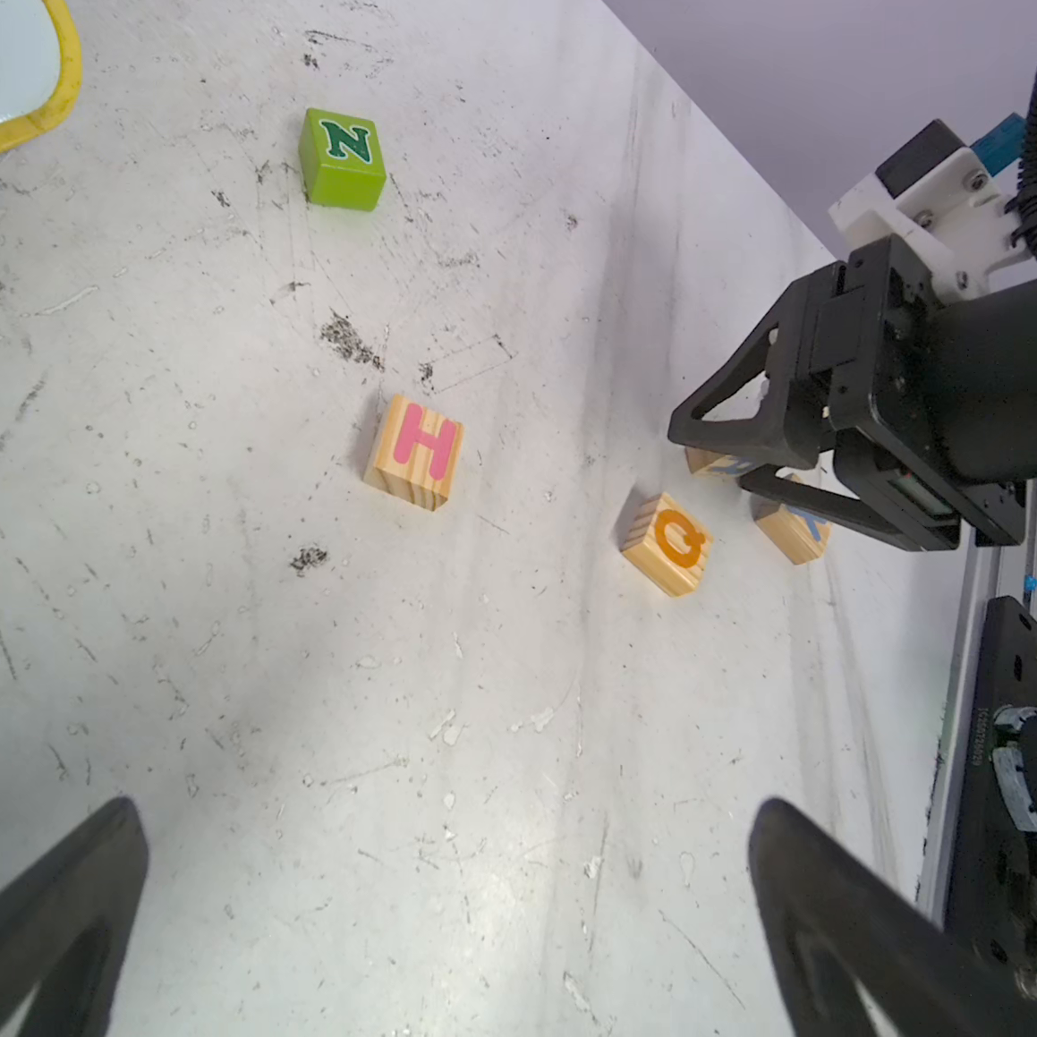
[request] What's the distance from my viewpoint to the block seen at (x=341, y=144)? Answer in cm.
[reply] Approx. 24.2 cm
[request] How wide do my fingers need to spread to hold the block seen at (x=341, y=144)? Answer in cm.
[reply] Approx. 3.4 cm
